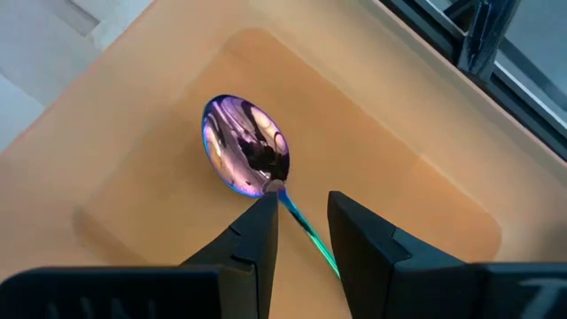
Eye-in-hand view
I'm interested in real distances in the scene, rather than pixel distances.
Q: distance from the point at x=158, y=171 to the point at x=496, y=208?
A: That's roughly 23.2 cm.
Q: The point at x=317, y=19 and the point at x=233, y=182: distance?
A: About 12.7 cm.
Q: Distance from camera: which is greater, the point at x=317, y=19 or the point at x=233, y=182?
A: That's the point at x=317, y=19.
Q: Compute the depth of the point at x=419, y=17 in camera coordinates.
A: 19.4 cm, roughly.
Q: How far away from the viewer does the point at x=543, y=75 sit?
A: Roughly 21.9 cm.
Q: does the point at x=496, y=208 exceed 10 cm in distance from the camera
Return a boolean.
A: True
Q: Between the point at x=419, y=17 and the point at x=543, y=75, how far is it?
A: About 11.5 cm apart.
Q: Find the distance between the point at x=158, y=171 and the camera.
A: It's 16.8 cm away.
